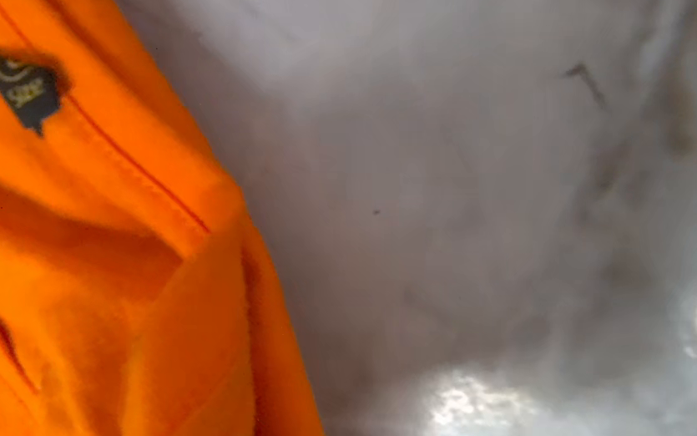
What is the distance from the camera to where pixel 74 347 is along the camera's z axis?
115 millimetres

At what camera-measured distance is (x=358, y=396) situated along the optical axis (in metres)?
0.125

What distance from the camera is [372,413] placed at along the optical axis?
0.125 meters

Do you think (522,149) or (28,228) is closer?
(522,149)

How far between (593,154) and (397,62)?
35 millimetres

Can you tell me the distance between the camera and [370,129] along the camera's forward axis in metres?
0.108

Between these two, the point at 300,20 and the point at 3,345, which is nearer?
the point at 300,20

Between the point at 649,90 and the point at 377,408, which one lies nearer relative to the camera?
the point at 649,90

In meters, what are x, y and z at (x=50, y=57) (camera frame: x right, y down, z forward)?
(-0.059, -0.029, 0.106)

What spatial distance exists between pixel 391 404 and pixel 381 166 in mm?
49

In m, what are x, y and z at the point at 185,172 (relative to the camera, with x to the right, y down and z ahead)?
(-0.032, -0.008, 0.108)

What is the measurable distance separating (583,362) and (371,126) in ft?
0.184

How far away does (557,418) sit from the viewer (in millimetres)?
112

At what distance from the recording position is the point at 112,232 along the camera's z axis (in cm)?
11.9

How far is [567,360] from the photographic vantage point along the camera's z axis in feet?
0.354

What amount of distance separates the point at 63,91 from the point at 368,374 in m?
0.083

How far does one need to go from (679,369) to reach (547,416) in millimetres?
24

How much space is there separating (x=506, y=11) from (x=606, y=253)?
0.135ft

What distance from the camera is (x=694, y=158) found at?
0.308 feet

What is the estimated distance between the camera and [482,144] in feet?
0.337

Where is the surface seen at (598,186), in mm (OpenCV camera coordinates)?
(40, -4, 99)
